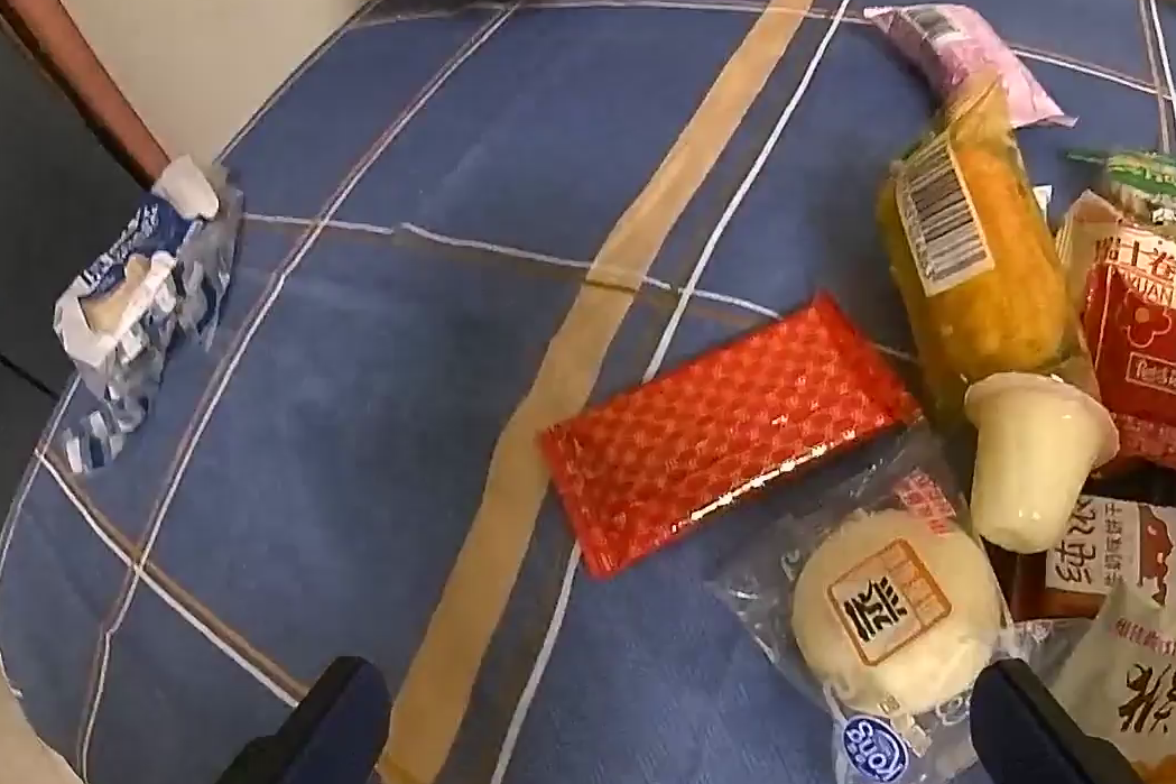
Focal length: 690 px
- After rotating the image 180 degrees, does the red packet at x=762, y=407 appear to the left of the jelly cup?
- No
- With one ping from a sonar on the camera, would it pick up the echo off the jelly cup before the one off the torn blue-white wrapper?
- Yes
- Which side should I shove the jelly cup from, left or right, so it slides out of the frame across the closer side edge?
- Left
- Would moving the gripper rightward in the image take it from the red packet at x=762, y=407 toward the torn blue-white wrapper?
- No
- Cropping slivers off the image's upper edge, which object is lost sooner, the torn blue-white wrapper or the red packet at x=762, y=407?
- The torn blue-white wrapper
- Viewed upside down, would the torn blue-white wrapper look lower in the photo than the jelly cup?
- Yes
